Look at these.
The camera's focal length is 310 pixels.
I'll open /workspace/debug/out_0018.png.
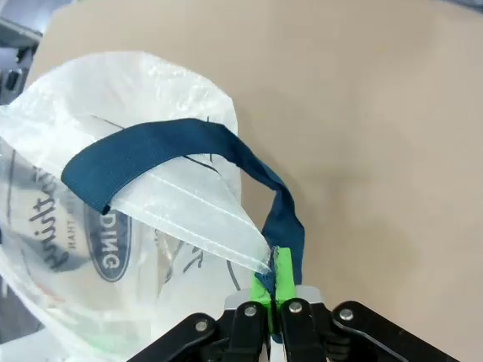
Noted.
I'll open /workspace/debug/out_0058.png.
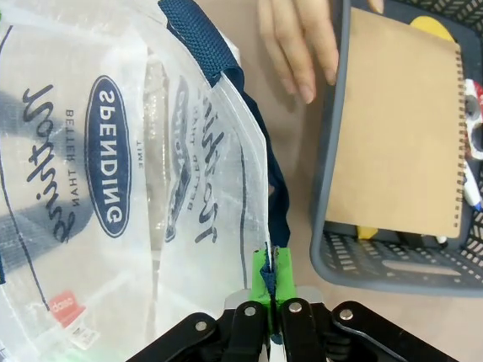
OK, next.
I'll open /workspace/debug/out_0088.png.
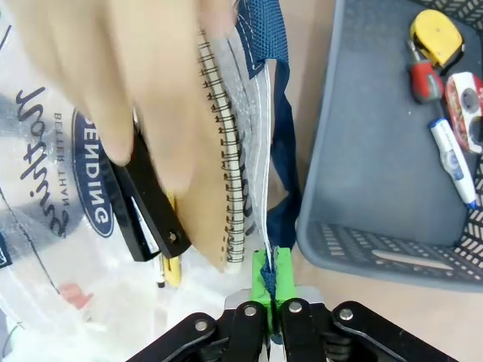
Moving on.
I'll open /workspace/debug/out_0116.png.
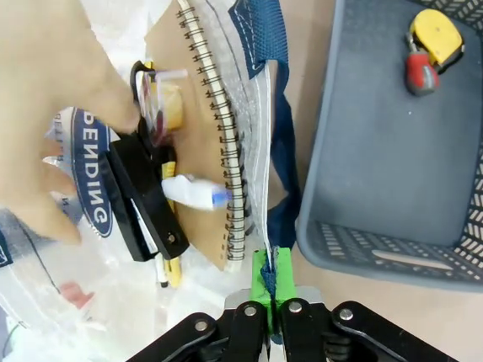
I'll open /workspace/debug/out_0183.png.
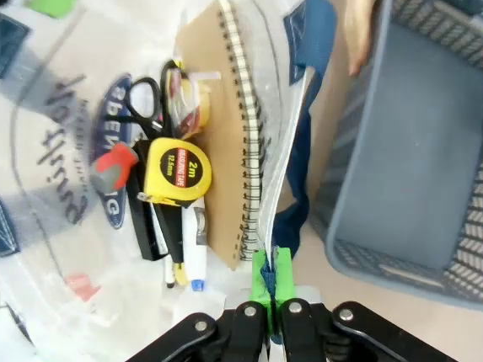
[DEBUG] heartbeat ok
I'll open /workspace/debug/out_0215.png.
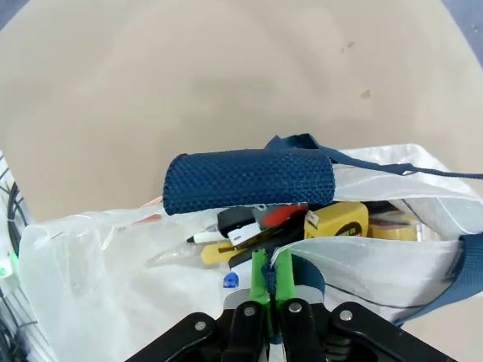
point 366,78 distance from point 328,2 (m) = 0.110
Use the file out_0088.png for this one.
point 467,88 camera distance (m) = 0.302
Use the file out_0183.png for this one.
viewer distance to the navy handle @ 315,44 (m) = 0.156
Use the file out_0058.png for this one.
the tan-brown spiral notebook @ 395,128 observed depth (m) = 0.277
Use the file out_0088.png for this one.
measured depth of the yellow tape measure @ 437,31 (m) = 0.298
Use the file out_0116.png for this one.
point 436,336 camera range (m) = 0.343
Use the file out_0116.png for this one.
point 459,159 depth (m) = 0.334
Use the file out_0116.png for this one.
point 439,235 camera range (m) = 0.338
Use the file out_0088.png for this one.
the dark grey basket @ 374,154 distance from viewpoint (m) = 0.339
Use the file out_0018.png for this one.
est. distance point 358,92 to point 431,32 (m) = 0.168
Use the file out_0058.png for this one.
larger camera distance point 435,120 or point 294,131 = point 294,131
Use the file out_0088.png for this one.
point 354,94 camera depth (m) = 0.338
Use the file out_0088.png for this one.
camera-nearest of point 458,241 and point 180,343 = point 180,343
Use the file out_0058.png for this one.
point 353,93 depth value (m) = 0.277
